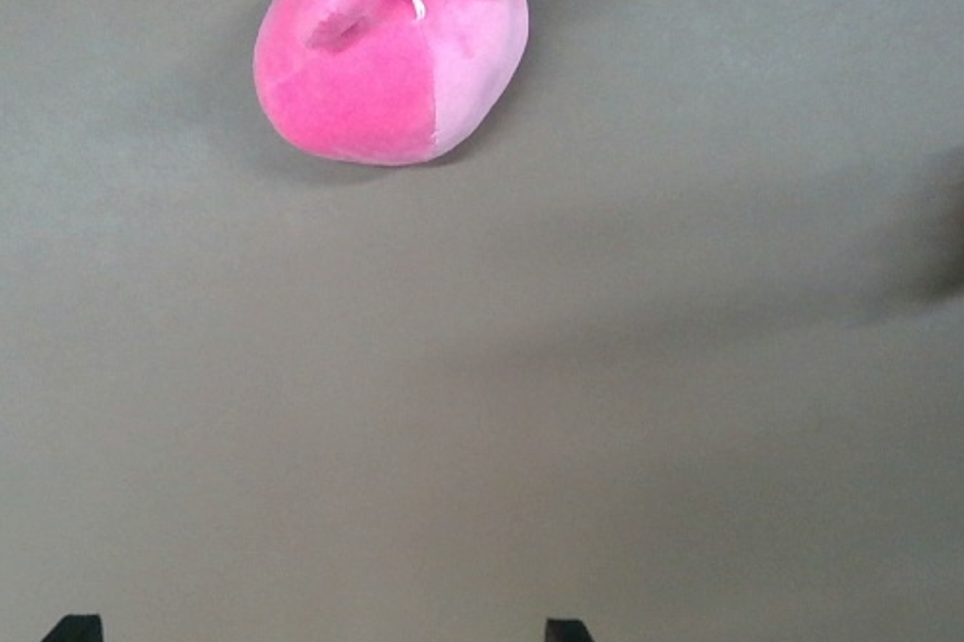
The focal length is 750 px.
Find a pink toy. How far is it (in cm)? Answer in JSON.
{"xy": [390, 47], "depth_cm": 43.0}
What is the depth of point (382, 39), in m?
0.428
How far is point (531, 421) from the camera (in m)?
0.648
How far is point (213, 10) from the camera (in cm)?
56.2
